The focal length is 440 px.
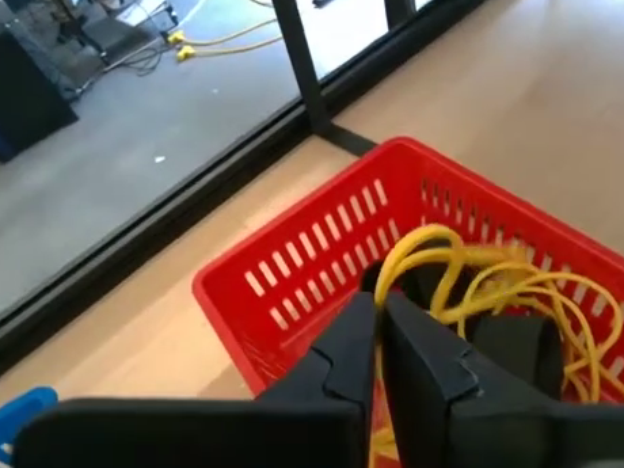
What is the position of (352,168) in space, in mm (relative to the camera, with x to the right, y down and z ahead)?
(18, -28, 192)

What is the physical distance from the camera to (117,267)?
0.876 ft

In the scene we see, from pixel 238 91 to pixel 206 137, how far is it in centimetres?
34.0

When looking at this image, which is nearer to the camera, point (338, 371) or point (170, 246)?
point (338, 371)

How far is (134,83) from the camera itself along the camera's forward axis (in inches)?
97.53

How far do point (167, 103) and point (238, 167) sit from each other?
2.128 meters

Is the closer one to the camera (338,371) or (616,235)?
(338,371)

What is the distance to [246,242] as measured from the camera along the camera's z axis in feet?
0.597

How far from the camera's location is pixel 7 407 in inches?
6.29

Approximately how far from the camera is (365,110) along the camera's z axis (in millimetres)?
312

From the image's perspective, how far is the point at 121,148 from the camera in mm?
2064

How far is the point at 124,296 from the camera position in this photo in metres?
0.260

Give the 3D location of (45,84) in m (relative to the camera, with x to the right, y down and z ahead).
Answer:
(-1.329, -0.745, 2.245)

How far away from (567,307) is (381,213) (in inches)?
3.51

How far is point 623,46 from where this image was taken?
282 mm

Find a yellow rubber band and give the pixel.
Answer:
(423, 254)

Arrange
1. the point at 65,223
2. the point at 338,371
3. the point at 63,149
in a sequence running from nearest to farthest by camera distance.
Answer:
the point at 338,371 < the point at 65,223 < the point at 63,149

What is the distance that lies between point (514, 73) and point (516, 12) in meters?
0.087
